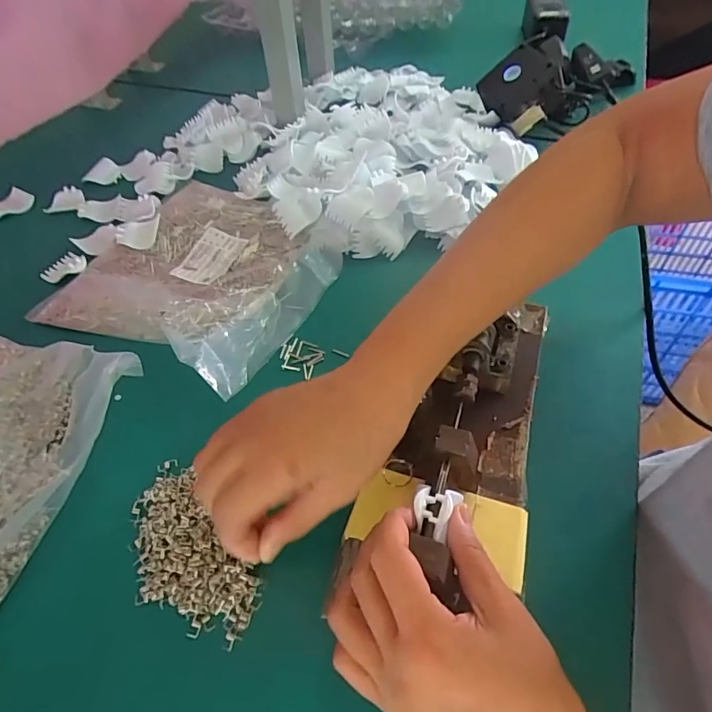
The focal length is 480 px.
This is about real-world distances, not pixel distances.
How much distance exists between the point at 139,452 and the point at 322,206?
28.2 cm

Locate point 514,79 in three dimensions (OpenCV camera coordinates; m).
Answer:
(0.190, -0.332, 0.578)

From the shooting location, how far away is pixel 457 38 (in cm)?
84.7

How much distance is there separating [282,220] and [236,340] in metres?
0.147

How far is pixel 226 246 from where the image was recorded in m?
0.476

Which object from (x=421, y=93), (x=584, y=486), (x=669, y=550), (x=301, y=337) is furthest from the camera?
(x=421, y=93)

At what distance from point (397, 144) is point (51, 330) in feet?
1.315

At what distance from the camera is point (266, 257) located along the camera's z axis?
0.470 m

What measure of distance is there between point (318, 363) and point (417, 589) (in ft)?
0.698

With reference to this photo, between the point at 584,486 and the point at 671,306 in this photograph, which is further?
the point at 671,306

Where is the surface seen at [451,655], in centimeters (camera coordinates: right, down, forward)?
(4.2, 13.1, 21.0)

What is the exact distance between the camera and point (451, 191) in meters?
0.467

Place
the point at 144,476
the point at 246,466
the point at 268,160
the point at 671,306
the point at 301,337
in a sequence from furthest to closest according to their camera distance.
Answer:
the point at 671,306 > the point at 268,160 > the point at 301,337 > the point at 144,476 > the point at 246,466

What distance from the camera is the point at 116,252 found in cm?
47.9

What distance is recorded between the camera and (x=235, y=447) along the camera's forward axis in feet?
0.853

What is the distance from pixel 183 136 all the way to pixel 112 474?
43.4 centimetres

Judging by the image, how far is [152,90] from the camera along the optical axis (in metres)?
0.717

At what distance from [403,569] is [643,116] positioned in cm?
29.1

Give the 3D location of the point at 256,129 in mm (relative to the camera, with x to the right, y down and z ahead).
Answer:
(-122, -277, 589)

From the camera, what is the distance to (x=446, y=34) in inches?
32.48

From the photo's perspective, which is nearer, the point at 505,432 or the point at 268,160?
the point at 505,432

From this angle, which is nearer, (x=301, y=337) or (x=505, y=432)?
(x=505, y=432)

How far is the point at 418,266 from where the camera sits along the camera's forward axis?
1.532 feet
